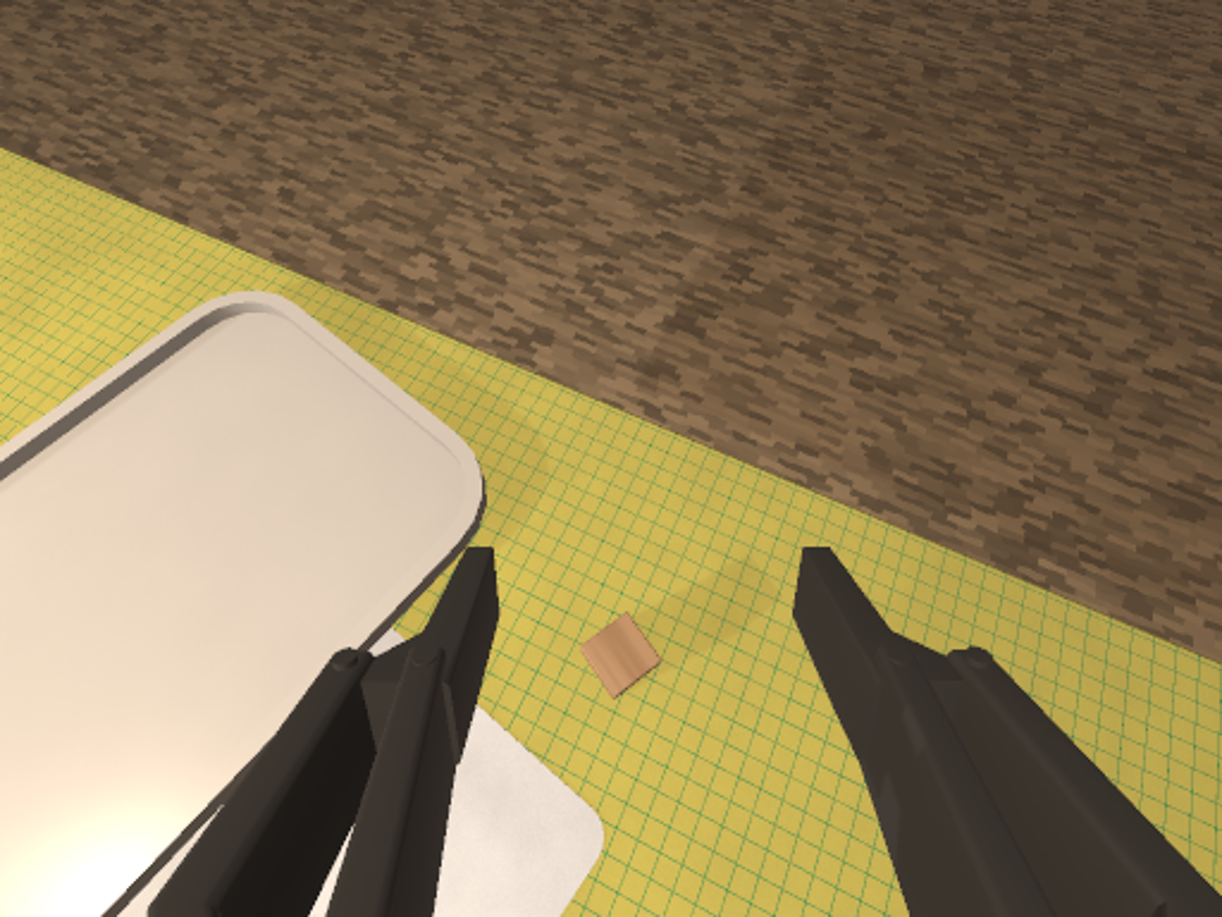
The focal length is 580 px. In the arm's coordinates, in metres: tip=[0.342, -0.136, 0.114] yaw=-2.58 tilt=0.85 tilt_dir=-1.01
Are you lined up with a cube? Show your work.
Cube: pixel (619, 655)
Where the gripper would land if lowered straight down: (635, 622)
Error right in the image ≈ -0.006 m
Error up in the image ≈ -0.012 m
Image right, in the arm's axes = (cos(yaw), sin(yaw)) = (cos(-2.58), sin(-2.58)) = (-0.846, -0.533)
Image up, in the arm's axes = (-sin(yaw), cos(yaw)) = (0.533, -0.846)
Move = error right × image right + error up × image up = -0.006 × (-0.846, -0.533) + (-0.012) × (0.533, -0.846) = (-0.001, 0.013) m
New position = tip + move = (0.342, -0.136) + (-0.001, 0.013) = (0.341, -0.123) m
Length of the move = √((-0.001)² + 0.013²) = 0.013 m
Lined up (within 0.02 m)? 0.013 < 0.02, so yes
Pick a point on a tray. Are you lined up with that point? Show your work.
Tray: pixel (196, 581)
Where the gripper would land if lowered straight down: (635, 622)
Error right in the image ≈ -0.178 m
Error up in the image ≈ 0.019 m
Image right, in the arm's axes = (cos(yaw), sin(yaw)) = (cos(-2.58), sin(-2.58)) = (-0.846, -0.533)
Image up, in the arm's axes = (-sin(yaw), cos(yaw)) = (0.533, -0.846)
Move = error right × image right + error up × image up = -0.178 × (-0.846, -0.533) + 0.019 × (0.533, -0.846) = (0.161, 0.079) m
New position = tip + move = (0.342, -0.136) + (0.161, 0.079) = (0.503, -0.057) m
Length of the move = √(0.161² + 0.079²) = 0.179 m
Lined up (within 0.02 m)? 0.179 ≥ 0.02, so no
